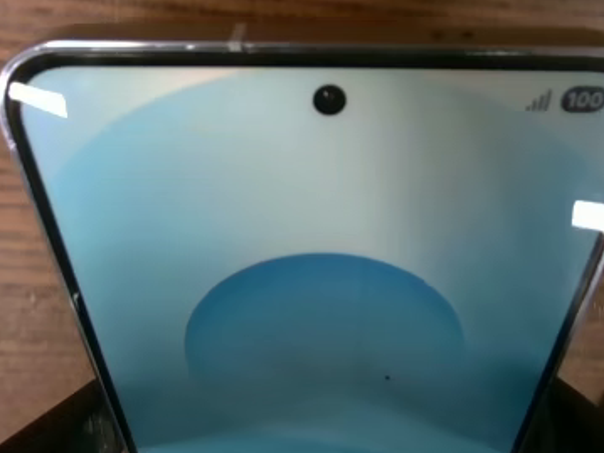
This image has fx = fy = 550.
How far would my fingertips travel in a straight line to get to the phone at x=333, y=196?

47 millimeters.

